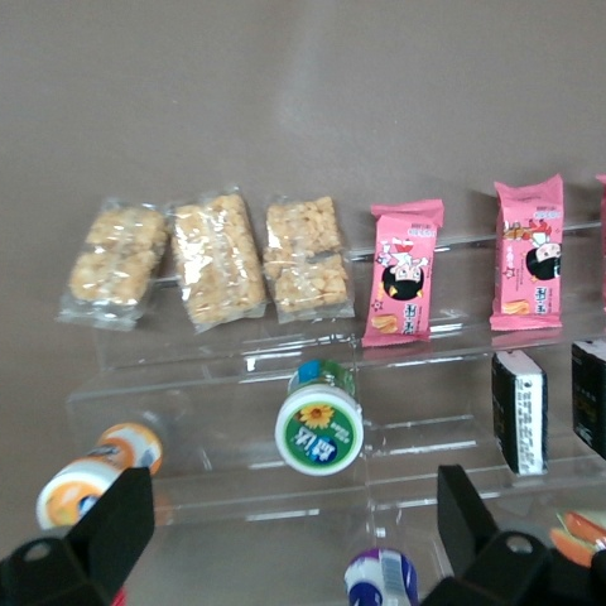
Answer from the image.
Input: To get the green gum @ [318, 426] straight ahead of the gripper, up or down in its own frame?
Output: It's down in the gripper's frame.
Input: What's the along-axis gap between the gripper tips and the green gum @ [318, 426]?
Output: I'd say 5.6 in.
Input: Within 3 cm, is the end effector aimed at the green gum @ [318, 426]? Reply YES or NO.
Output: NO
